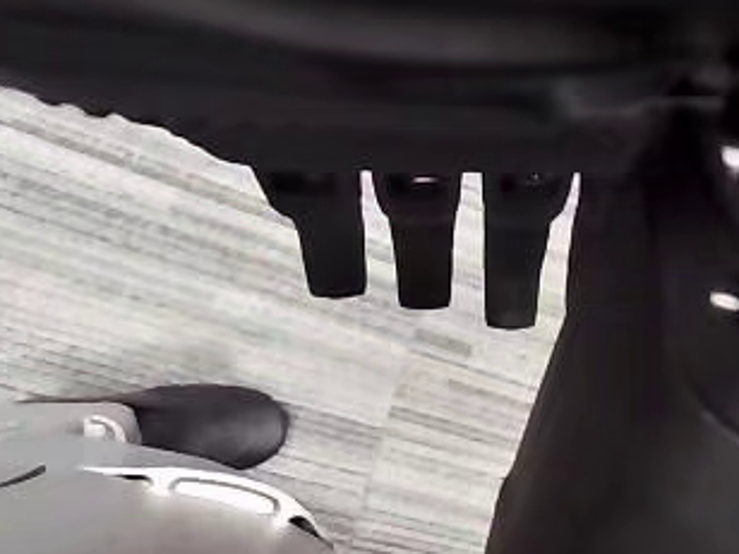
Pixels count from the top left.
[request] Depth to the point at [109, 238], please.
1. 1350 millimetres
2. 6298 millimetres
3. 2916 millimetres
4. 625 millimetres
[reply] 4
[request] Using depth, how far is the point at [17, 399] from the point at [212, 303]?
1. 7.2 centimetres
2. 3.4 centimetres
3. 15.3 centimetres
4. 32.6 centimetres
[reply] 3
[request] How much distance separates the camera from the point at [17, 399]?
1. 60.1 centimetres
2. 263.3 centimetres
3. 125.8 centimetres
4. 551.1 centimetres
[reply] 1
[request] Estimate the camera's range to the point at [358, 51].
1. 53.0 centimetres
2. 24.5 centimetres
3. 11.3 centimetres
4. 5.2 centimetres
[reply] 4
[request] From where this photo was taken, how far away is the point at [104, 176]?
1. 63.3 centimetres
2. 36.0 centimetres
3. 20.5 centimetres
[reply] 1
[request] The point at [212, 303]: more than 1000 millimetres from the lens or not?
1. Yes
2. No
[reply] 2
